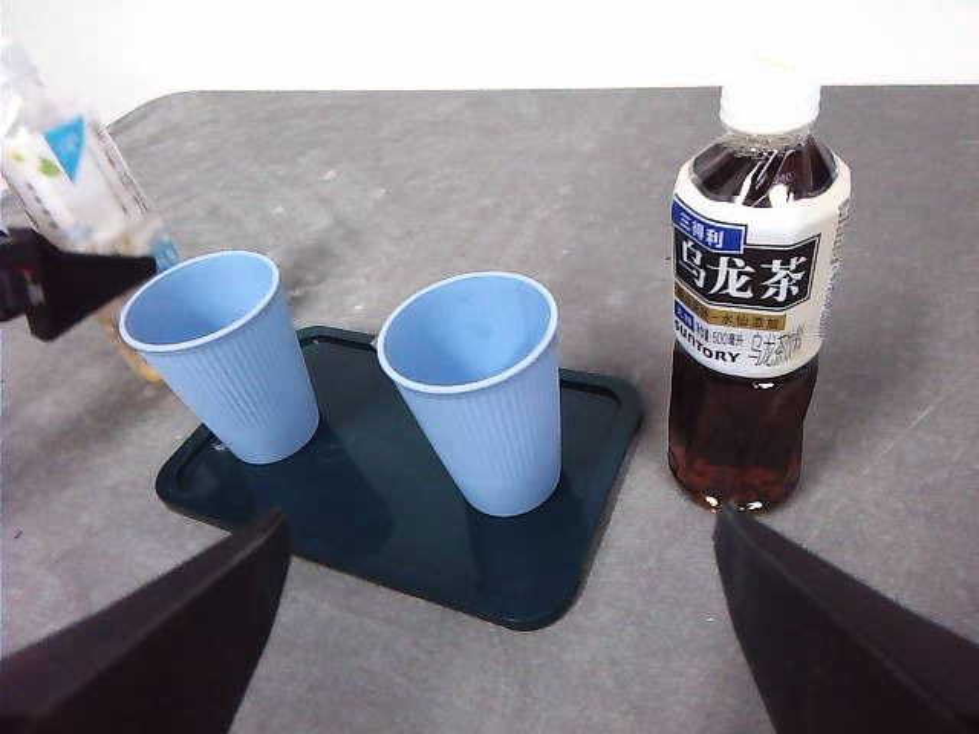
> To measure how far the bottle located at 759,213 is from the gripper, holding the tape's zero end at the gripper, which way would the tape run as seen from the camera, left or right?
Right.
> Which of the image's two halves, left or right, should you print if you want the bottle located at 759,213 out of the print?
Left.
